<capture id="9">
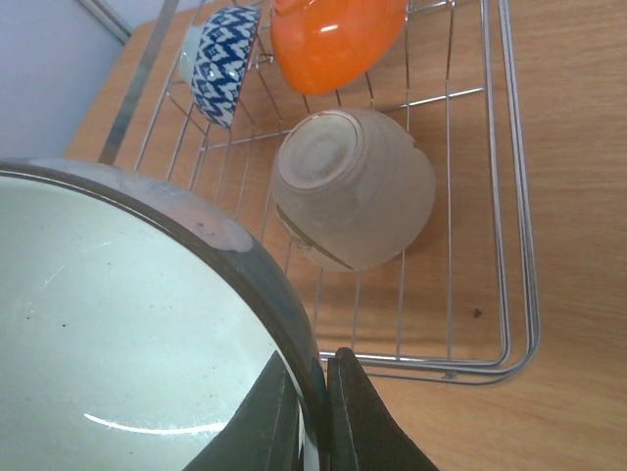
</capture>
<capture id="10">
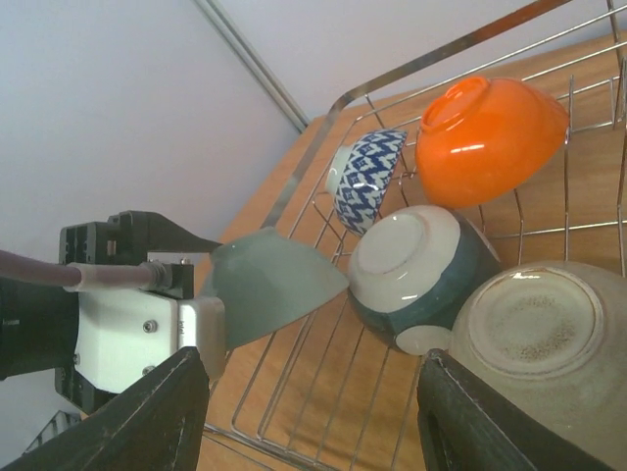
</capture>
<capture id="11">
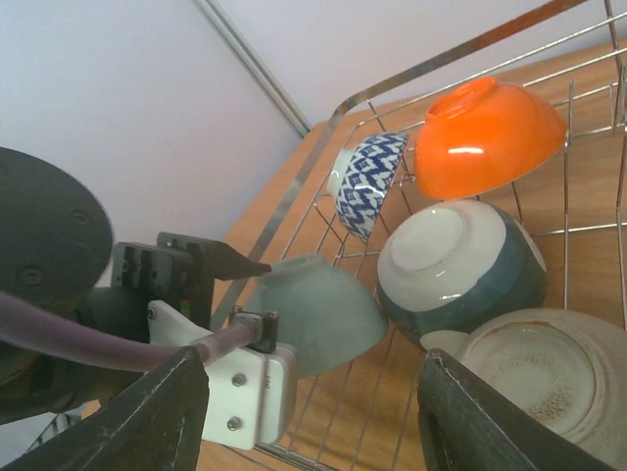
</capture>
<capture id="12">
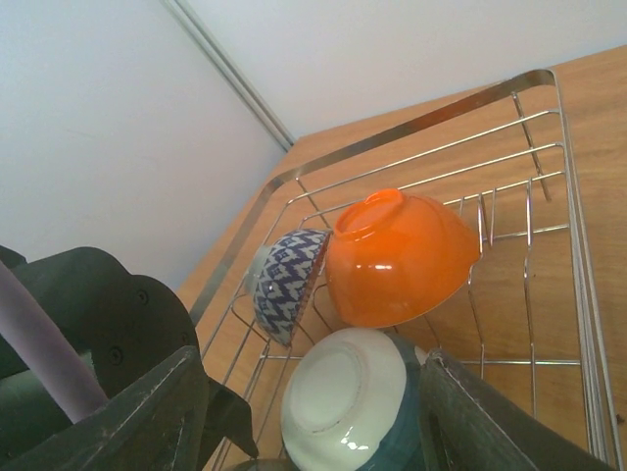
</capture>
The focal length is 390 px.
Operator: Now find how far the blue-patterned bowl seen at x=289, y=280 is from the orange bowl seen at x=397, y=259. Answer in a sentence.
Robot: The blue-patterned bowl seen at x=289, y=280 lies at a distance from the orange bowl seen at x=397, y=259 of about 3.8 inches.
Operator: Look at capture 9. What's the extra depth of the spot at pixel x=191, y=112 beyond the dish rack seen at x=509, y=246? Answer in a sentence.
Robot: Along the optical axis, the spot at pixel x=191, y=112 is offset behind the dish rack seen at x=509, y=246 by 9.5 inches.
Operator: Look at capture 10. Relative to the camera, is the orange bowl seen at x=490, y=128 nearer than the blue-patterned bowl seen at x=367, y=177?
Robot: yep
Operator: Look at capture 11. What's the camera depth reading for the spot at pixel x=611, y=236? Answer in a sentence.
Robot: The distance between the camera and the spot at pixel x=611, y=236 comes out to 10.8 inches.
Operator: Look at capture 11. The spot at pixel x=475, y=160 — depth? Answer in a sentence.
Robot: The z-distance from the camera to the spot at pixel x=475, y=160 is 10.6 inches.
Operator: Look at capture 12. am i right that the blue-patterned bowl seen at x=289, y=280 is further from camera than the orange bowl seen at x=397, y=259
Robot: yep
